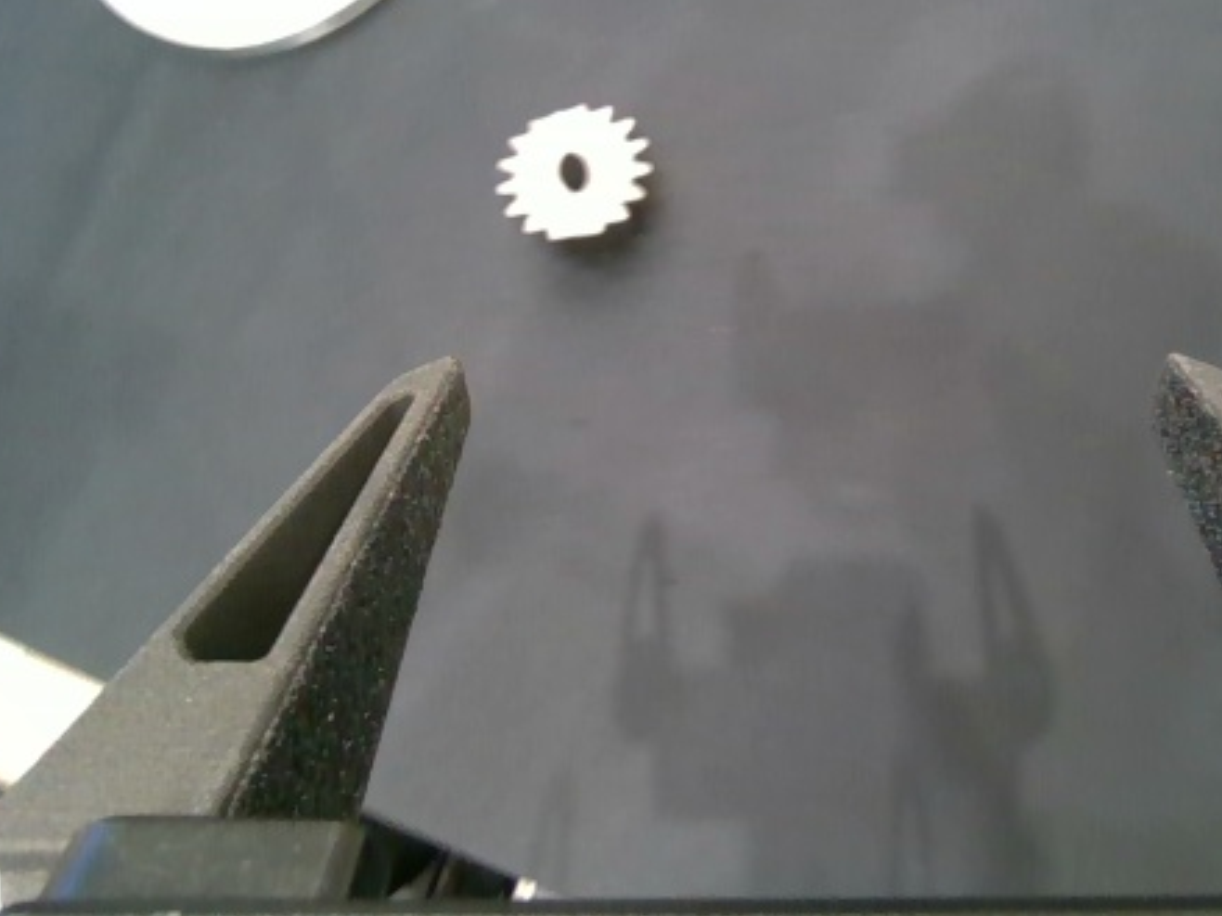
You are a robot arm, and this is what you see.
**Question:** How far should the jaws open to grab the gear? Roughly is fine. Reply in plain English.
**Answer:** The estimated width of the gear is 4cm.

